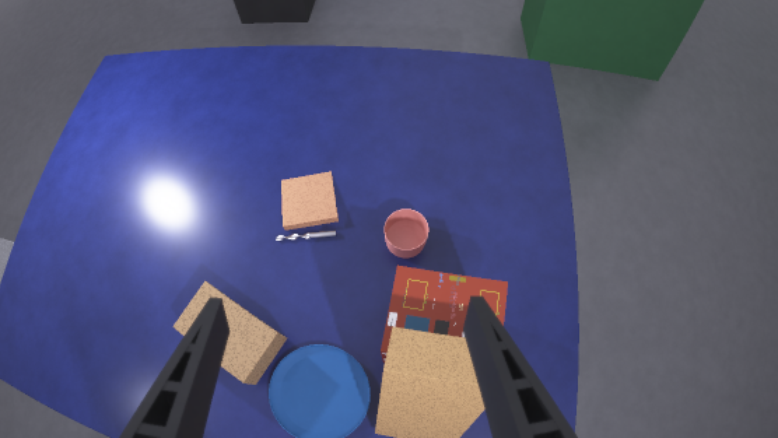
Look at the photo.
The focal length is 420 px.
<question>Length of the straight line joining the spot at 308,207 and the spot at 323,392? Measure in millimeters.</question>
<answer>294</answer>
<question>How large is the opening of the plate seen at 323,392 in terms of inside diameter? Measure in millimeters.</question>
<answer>144</answer>
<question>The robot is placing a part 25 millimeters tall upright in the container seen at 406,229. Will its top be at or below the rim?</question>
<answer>Yep.</answer>
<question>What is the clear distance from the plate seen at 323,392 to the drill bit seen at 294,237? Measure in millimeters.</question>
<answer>171</answer>
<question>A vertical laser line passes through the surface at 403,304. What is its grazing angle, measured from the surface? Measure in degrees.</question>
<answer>90</answer>
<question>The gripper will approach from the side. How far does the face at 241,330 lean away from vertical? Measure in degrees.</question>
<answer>90</answer>
